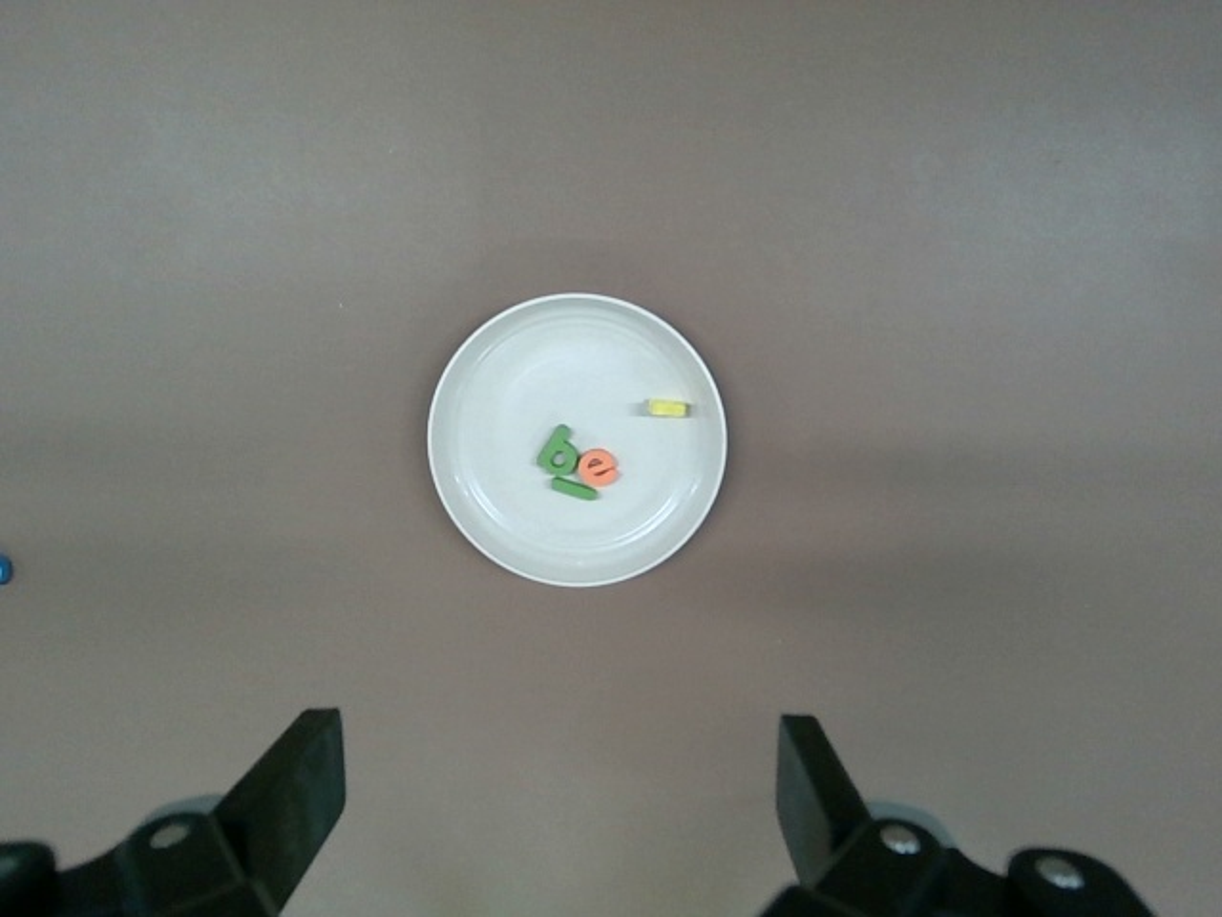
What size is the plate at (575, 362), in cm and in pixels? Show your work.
Physical span ~ 19.8 cm
Edges: (428, 440), (726, 440)
Apparent span = 726 - 428 = 298 px
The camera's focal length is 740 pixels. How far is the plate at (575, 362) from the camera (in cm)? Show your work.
Distance = focal length * physical span / apparent span = 740 * 19.8 / 298 = 49.2 cm
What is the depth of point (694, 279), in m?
0.490
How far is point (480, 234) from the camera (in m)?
0.483
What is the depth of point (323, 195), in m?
0.477
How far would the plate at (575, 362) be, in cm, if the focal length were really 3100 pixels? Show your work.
Distance = focal length * physical span / apparent span = 3100 * 19.8 / 298 = 206.0 cm
